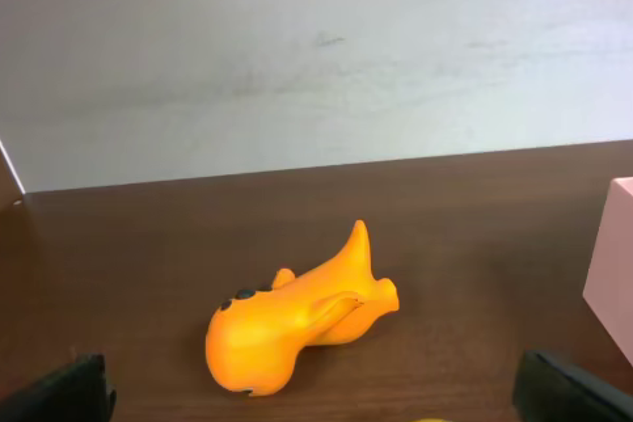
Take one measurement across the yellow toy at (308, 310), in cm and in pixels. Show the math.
Actual size ≈ 12.9 cm
Opposite edges: (209, 370), (371, 273)
Apparent size = √((371 − 209)² + (370 − 273)²) = 189 px
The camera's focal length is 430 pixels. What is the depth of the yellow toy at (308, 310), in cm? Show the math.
Distance from the camera = focal length × actual size / apparent size = 430 × 12.9 / 189 = 29.3 cm
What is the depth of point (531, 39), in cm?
52.2
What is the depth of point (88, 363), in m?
0.087
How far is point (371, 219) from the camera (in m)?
0.480
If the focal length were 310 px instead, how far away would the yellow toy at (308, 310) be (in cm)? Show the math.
Distance from the camera = focal length × actual size / apparent size = 310 × 12.9 / 189 = 21.2 cm
